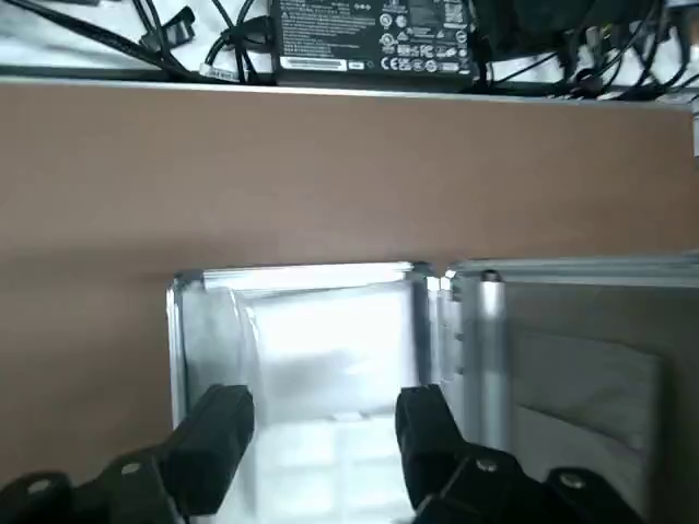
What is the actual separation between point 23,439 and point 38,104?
246mm

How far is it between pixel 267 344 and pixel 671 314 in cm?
20.3

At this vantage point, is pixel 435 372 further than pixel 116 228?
No

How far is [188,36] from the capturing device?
0.344 meters

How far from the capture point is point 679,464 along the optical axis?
160mm

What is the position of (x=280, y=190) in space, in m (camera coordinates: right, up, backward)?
(-0.059, 0.060, -0.362)

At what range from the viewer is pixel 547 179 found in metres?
0.437

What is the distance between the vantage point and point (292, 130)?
366 mm

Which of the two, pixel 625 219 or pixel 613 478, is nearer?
pixel 613 478

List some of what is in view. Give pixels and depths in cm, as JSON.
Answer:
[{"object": "black power brick", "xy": [371, 33], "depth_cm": 36.1}]

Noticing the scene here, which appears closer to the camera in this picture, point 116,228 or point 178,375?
point 178,375

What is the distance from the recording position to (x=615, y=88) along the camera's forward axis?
17.93 inches

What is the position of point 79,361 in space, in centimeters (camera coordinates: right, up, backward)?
(-20.3, -7.5, -31.6)

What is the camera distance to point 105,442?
320 millimetres

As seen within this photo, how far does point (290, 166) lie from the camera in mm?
365

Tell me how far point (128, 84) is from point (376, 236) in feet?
0.773

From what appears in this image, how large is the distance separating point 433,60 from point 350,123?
3.62 inches

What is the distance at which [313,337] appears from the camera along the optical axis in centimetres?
26.3
